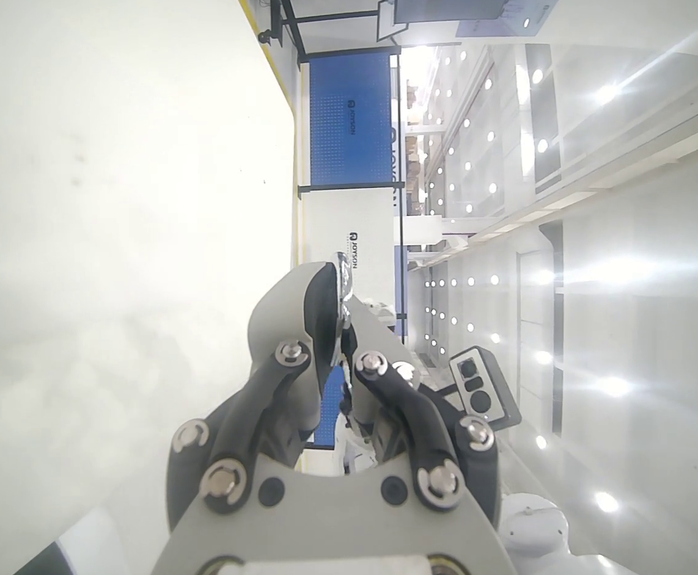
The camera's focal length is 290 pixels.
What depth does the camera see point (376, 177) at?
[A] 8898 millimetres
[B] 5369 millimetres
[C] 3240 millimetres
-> C
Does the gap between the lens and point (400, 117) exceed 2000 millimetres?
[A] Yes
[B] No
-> A
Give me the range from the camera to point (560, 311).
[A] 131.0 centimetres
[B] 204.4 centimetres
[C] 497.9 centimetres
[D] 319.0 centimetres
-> C
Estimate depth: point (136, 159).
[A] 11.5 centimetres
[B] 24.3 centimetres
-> B
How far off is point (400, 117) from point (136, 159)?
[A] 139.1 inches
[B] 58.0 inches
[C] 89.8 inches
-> A
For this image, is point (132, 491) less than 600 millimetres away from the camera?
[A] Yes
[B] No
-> A
